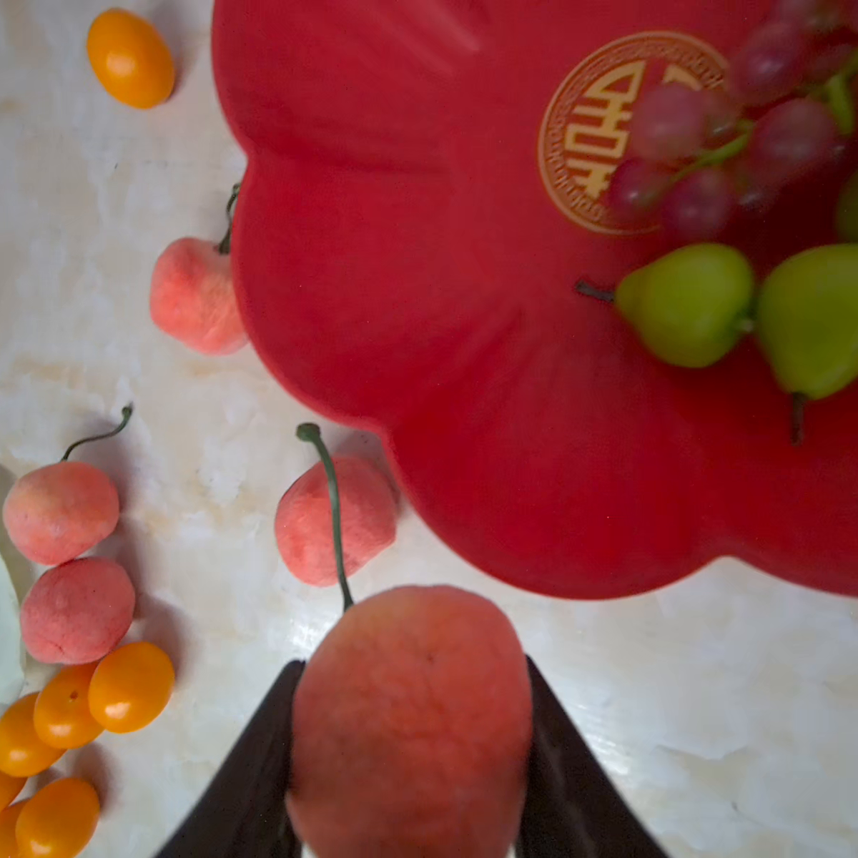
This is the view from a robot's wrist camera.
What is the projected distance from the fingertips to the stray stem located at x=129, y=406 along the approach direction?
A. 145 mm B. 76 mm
A
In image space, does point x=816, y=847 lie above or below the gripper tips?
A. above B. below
B
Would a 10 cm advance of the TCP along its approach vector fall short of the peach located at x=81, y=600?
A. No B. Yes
A
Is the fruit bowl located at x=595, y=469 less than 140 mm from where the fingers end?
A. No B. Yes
B
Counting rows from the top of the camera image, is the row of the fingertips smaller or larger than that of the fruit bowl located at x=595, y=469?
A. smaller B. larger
B
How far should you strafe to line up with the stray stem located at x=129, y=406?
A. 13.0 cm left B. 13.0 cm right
A
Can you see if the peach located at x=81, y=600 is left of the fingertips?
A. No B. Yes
B
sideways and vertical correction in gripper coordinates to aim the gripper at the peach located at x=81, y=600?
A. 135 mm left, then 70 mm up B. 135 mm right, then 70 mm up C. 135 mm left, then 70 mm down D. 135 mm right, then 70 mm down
C
